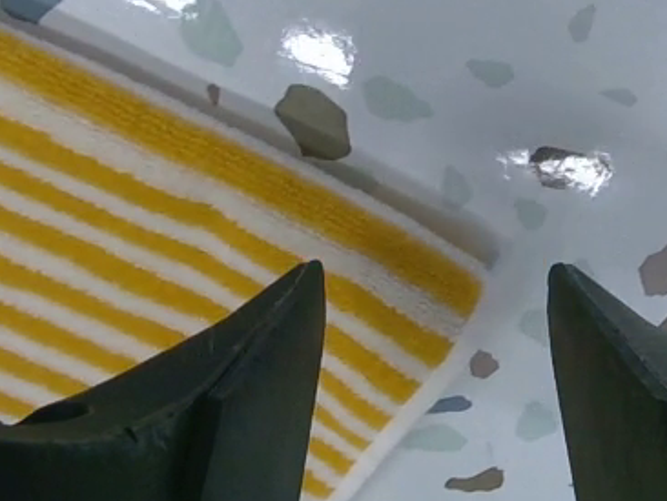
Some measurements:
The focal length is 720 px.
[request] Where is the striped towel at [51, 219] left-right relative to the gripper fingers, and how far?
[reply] It's 9.6 cm left.
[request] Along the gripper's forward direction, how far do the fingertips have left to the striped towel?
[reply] 2.7 cm along the approach axis.
